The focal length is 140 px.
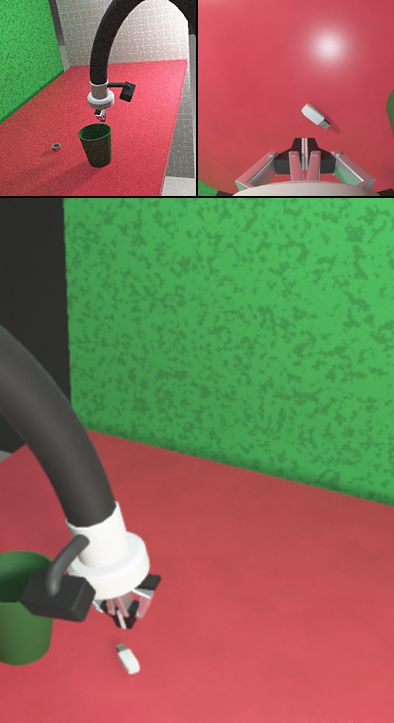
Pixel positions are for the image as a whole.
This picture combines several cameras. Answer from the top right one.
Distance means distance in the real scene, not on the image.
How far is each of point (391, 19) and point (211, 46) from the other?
8.69 inches

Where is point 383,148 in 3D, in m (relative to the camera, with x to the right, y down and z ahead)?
(0.127, 0.074, 0.172)

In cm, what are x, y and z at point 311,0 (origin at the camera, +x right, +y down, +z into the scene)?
(1.4, -9.6, 11.7)

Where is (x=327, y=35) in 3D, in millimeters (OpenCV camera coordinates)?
(31, -62, 130)

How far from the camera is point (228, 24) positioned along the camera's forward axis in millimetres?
146

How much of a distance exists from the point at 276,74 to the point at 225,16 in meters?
0.100

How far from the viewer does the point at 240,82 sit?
17.8 centimetres

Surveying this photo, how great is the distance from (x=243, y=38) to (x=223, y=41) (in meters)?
0.033

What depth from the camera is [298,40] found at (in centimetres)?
13.9

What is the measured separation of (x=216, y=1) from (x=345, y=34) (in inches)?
6.45

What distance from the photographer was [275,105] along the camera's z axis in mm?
181

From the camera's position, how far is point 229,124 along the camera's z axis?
221mm

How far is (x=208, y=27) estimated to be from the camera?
0.153 m

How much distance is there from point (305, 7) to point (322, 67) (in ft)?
0.215

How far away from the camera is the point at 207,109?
0.221 metres

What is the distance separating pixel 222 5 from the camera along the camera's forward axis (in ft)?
0.446

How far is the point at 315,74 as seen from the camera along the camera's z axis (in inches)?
5.93
